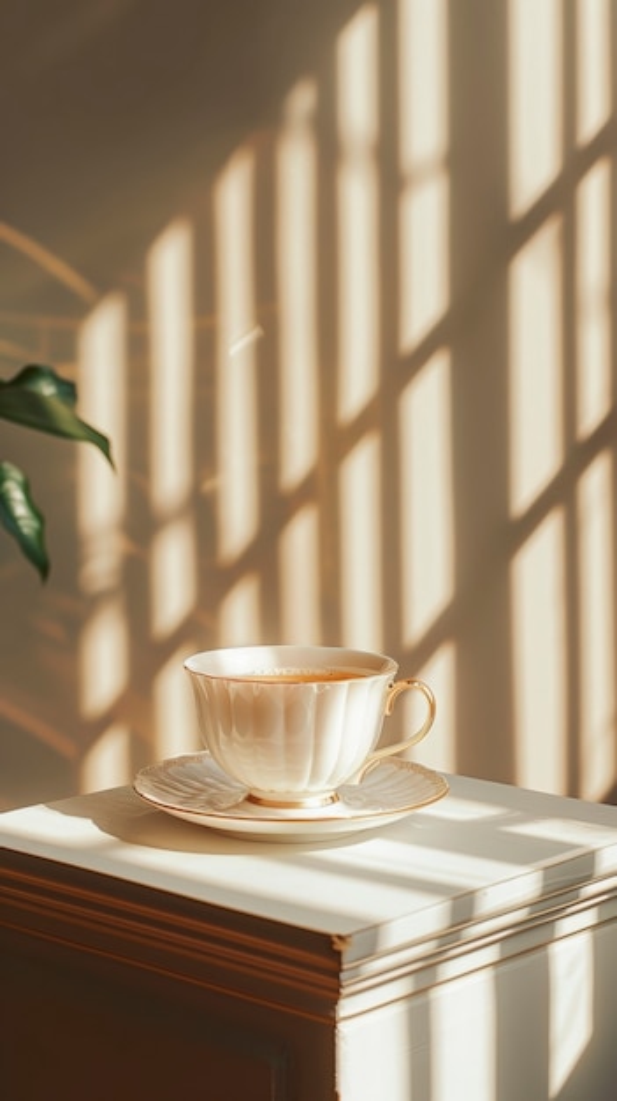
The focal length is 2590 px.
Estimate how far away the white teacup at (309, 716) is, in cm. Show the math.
Opposite edges: (198, 723), (434, 723)
Physical span ~ 10.6 cm
Apparent span = 434 - 198 = 236 px
Distance = focal length * physical span / apparent span = 2590 * 10.6 / 236 = 116.3 cm
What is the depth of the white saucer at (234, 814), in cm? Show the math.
Opposite edges: (133, 788), (443, 798)
Physical span ~ 14.5 cm
Apparent span = sqrt((443 - 133)**2 + (798 - 788)**2) = 310 px
Distance = focal length * physical span / apparent span = 2590 * 14.5 / 310 = 121.1 cm
